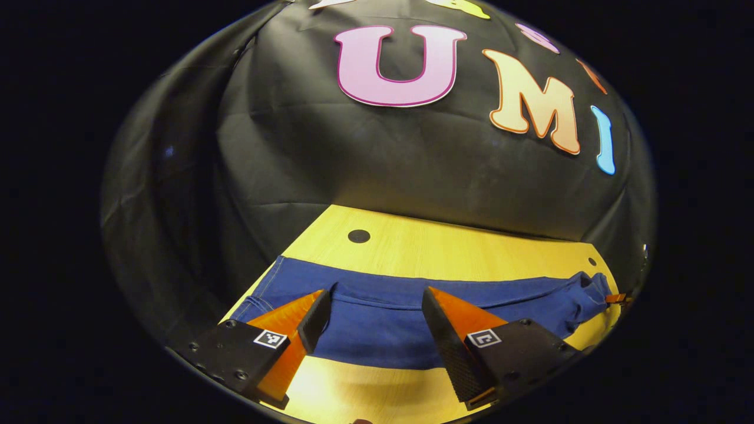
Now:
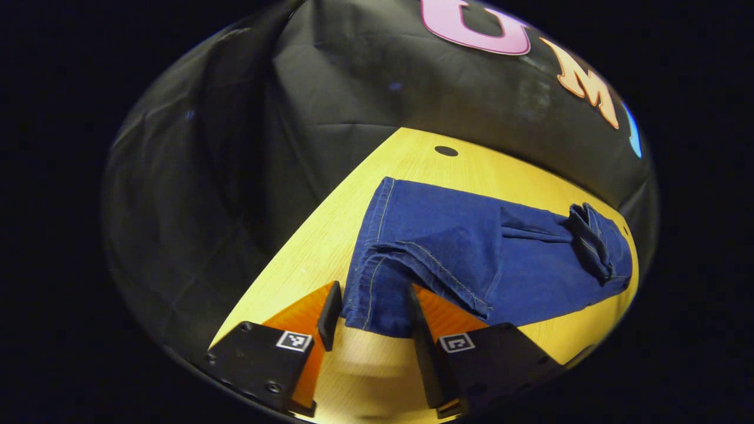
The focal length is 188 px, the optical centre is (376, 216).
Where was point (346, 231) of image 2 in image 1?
hidden
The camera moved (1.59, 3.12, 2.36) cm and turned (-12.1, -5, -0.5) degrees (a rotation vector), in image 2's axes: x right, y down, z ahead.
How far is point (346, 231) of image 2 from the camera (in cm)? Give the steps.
Match in image 1: hidden, so can't triangulate
Depth by eye ≈ 19.2 cm
